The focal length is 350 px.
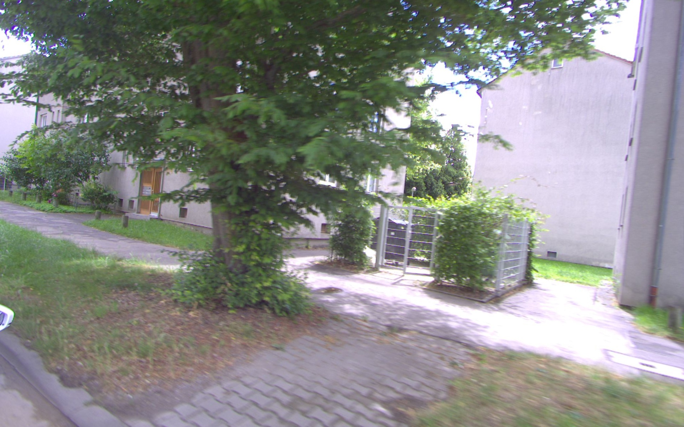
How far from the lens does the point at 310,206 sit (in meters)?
4.62

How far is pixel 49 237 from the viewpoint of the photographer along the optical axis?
26.1 feet

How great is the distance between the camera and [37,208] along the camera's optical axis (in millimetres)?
15032

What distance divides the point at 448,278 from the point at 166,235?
8.30 meters

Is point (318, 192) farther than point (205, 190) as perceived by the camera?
Yes

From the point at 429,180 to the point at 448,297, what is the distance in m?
51.3

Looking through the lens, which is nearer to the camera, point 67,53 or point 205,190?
point 67,53

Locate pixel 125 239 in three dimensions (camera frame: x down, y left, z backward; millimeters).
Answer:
(448, 6102, -9865)

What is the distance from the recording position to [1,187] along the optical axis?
27319 mm

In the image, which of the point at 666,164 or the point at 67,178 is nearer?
the point at 666,164

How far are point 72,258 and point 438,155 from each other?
6168mm

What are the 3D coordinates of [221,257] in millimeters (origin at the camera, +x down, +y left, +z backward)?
(423, 1554, -4452)

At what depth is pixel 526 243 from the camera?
10057mm

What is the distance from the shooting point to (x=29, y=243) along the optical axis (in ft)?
21.9

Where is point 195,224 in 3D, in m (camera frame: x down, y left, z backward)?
(0.06, 5.45, -12.90)

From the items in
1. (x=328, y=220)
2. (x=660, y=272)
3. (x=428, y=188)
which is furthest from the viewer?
(x=428, y=188)

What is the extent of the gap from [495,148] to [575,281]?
10.2 meters

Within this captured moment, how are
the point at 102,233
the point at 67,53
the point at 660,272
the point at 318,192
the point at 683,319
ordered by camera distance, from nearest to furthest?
the point at 67,53 → the point at 318,192 → the point at 683,319 → the point at 660,272 → the point at 102,233

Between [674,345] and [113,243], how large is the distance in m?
11.6

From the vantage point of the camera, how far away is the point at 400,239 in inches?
362

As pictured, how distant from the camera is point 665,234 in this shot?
7.80 metres

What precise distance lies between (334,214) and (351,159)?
0.63m

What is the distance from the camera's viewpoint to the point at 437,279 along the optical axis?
8.50m
